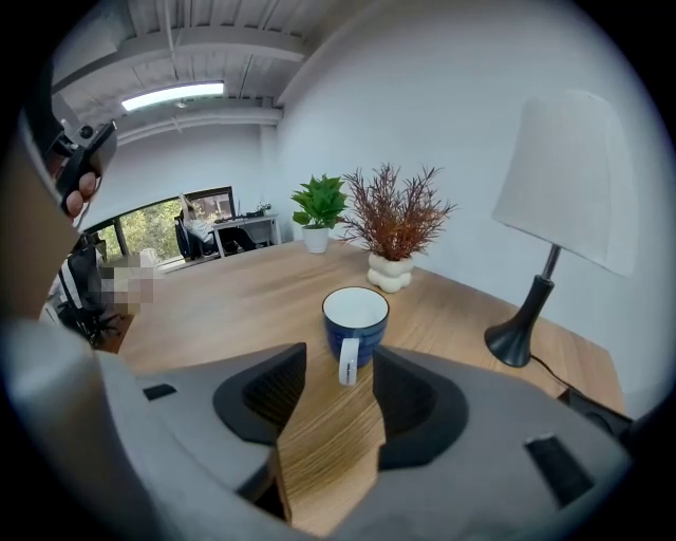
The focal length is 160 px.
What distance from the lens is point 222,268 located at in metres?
0.485

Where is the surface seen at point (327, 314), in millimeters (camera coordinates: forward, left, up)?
(185, 13, -55)

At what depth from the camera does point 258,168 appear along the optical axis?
291.5cm

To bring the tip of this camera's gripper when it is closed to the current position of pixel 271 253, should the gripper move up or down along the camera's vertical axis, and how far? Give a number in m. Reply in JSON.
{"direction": "up", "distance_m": 0.115}

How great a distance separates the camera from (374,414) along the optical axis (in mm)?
136

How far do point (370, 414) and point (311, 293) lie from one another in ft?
0.879

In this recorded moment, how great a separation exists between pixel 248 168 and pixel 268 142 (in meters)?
0.721

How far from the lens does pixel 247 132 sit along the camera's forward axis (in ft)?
7.985

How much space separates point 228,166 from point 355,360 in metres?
4.028

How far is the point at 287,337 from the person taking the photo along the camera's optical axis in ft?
0.794

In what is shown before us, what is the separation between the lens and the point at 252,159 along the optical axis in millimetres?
2760

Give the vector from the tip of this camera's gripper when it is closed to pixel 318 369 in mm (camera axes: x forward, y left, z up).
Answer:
(86, 21, -83)

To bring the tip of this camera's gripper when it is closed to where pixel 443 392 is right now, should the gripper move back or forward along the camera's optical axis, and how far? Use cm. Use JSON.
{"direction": "back", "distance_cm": 6.2}

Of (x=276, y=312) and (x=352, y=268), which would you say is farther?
(x=352, y=268)

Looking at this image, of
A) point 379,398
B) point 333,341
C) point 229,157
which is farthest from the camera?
point 229,157

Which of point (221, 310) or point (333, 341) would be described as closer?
point (333, 341)

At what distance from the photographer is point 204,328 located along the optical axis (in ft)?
0.800

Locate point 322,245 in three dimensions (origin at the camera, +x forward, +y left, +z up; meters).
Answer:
(0.609, 0.063, 0.087)

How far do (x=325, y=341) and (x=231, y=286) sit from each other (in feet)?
1.036

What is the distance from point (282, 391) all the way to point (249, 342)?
0.205 metres

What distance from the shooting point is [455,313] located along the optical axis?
276mm

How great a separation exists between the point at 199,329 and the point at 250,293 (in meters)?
0.144

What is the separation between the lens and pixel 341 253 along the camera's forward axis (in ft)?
1.990

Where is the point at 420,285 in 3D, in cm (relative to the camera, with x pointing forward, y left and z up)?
(37.9, -20.9, -4.5)

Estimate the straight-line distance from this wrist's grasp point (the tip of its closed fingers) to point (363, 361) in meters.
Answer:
0.104

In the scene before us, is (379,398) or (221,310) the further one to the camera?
(221,310)

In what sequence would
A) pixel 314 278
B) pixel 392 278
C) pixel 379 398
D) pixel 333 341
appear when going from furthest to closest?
pixel 314 278, pixel 392 278, pixel 333 341, pixel 379 398
